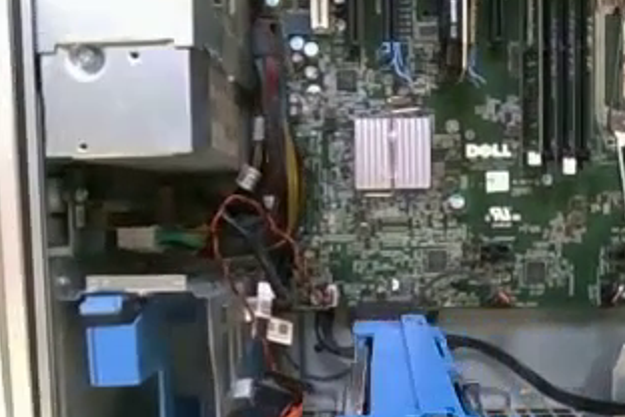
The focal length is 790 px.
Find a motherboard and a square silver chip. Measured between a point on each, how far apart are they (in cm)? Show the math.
Motherboard: at (541, 3), depth ≈ 45.2 cm
Square silver chip: at (389, 145), depth ≈ 46.0 cm
Difference across the image ≈ 11.9 cm
Depth difference = 46.0 - 45.2 = 0.8 cm
Straight-line distance = √(difference across the image² + depth difference²) = √(11.9² + 0.8²) = 11.9 cm
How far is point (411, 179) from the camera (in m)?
0.461
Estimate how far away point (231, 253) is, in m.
0.407
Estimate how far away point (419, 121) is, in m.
0.459
